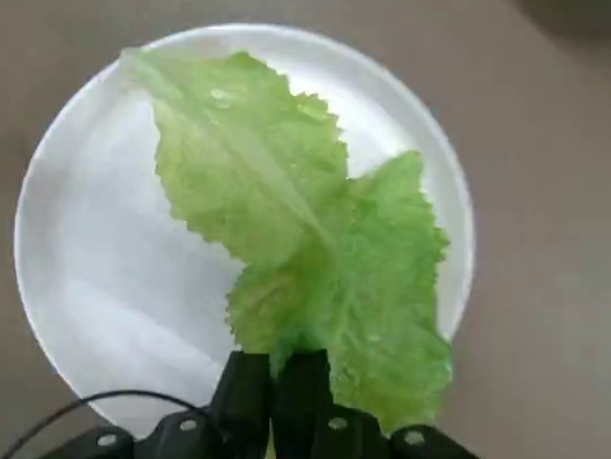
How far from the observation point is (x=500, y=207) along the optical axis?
0.21 metres

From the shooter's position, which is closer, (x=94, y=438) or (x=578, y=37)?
(x=94, y=438)

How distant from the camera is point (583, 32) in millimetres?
194

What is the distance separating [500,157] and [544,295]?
0.07 m

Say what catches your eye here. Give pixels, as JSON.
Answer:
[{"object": "green lettuce leaf", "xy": [310, 250]}]

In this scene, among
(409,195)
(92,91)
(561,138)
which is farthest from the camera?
(561,138)

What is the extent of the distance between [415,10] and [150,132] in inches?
4.66

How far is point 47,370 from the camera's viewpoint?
202mm

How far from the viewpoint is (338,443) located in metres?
0.09

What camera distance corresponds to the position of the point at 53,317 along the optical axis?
18.5cm

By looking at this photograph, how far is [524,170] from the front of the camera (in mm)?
205

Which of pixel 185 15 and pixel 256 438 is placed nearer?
pixel 256 438

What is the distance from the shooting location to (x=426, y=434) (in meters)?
0.10

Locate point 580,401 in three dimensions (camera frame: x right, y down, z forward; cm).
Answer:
(14.9, 9.3, 23.7)

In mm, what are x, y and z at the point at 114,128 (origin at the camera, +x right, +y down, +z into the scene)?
(-73, -39, 172)

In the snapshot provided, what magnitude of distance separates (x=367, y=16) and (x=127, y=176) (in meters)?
0.12

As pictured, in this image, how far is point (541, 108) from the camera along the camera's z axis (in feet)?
0.65

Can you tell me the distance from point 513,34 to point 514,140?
0.04 meters
